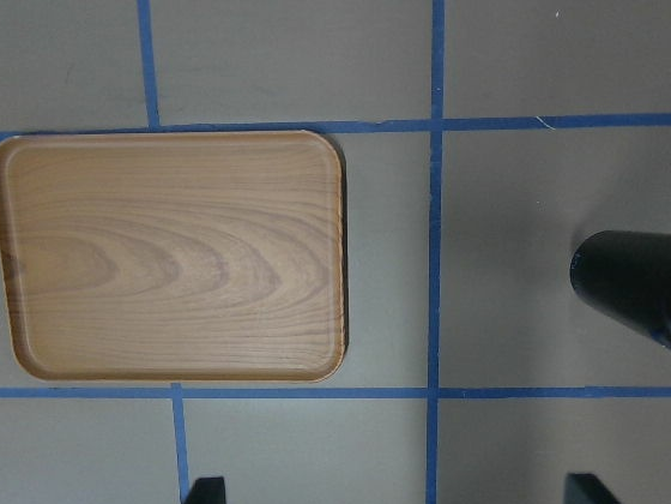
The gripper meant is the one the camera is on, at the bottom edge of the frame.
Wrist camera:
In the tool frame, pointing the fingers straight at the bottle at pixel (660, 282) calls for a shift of 17.5 centimeters to the right and 4.2 centimeters up.
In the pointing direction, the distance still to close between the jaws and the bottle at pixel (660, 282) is 18.3 centimeters.
